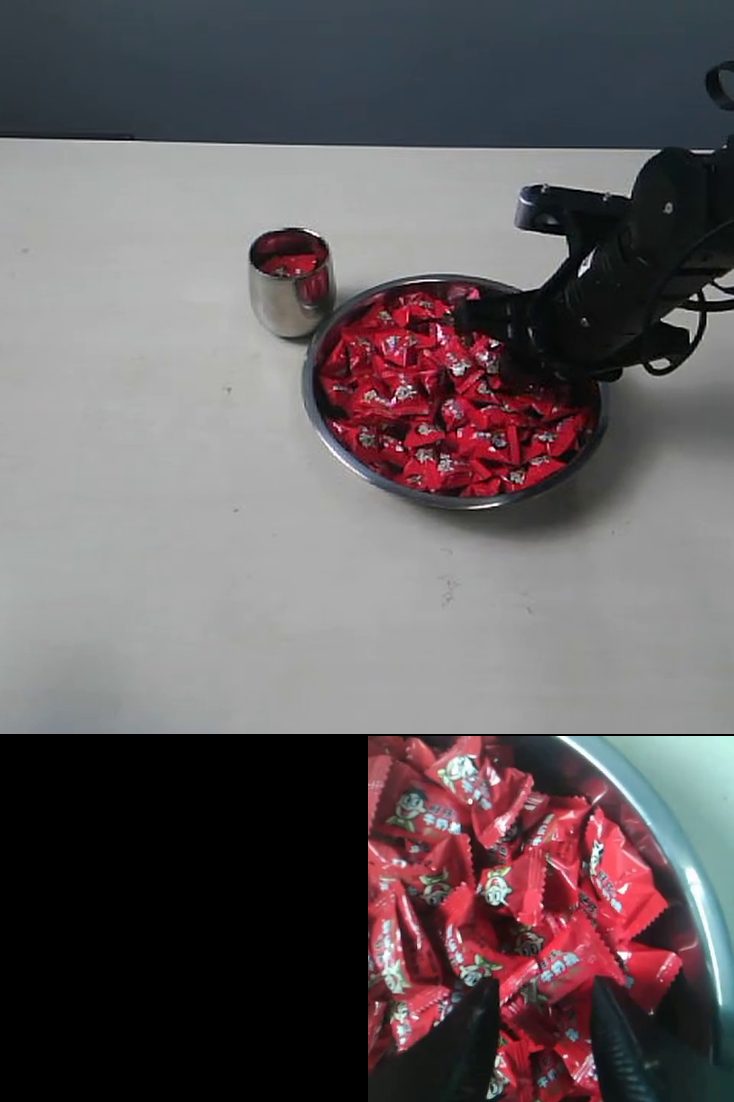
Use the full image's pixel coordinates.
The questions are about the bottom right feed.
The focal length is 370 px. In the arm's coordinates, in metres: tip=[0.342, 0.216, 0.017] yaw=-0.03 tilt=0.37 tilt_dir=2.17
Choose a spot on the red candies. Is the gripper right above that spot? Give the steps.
Red candies: pixel (505, 884)
Where the gripper would land: (551, 995)
Offset right in the image ≈ -0.017 m
Offset up in the image ≈ 0.037 m
Image right, in the arm's axes = (cos(yaw), sin(yaw)) = (cos(-0.03), sin(-0.03)) = (1.000, -0.030)
Image up, in the arm's axes = (-sin(yaw), cos(yaw)) = (0.030, 1.000)
Move = offset right * image right + offset up * image up = -0.017 * (1.000, -0.030) + 0.037 * (0.030, 1.000) = (-0.016, 0.038) m
Goal = tip + move = (0.342, 0.216) + (-0.016, 0.038) = (0.326, 0.254) m
Distance to move = sqrt((-0.016)^2 + 0.038^2) = 0.041 m
Lined up (within 0.02 m)? 0.041 >= 0.02, so no
